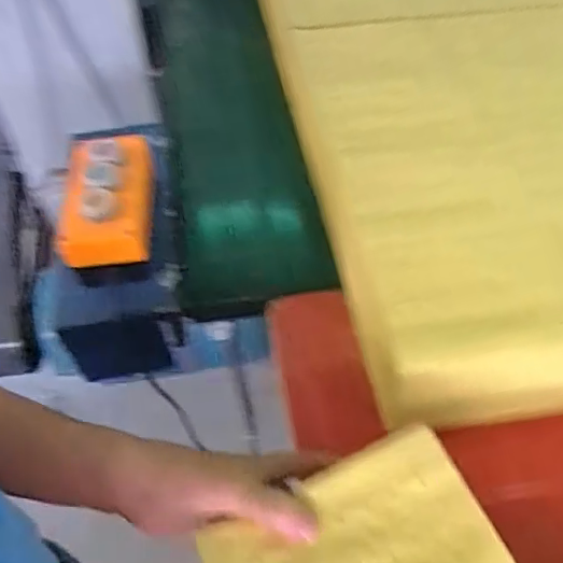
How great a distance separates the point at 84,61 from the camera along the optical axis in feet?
3.501

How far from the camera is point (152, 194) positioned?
0.618 meters

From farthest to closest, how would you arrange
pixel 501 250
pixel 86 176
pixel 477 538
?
1. pixel 86 176
2. pixel 501 250
3. pixel 477 538

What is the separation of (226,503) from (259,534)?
0.089ft

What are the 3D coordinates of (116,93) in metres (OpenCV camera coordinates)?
(-0.302, -0.346, 1.103)

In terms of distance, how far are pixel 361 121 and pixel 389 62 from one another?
9.8cm

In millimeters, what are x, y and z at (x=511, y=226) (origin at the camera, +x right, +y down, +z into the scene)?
(196, -47, 513)

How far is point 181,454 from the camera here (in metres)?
0.387

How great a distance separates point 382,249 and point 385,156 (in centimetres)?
11.3

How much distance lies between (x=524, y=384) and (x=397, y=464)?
0.553ft

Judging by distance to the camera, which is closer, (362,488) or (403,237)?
(362,488)

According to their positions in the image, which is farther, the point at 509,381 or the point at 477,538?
the point at 509,381

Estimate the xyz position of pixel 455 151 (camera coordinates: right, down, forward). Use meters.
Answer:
(0.163, -0.122, 0.563)

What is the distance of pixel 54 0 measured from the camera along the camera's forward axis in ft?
3.214

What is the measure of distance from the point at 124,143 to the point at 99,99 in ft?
1.925

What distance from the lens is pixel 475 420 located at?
506mm

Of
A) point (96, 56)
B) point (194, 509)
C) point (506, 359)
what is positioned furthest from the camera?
point (96, 56)

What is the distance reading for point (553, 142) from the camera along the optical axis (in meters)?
0.569

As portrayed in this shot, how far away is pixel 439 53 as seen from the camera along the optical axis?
0.649 metres

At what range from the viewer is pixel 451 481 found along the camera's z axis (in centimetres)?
35.6

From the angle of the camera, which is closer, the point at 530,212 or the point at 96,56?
the point at 530,212

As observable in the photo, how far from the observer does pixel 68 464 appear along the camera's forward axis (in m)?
0.367

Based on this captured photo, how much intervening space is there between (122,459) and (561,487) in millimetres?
339
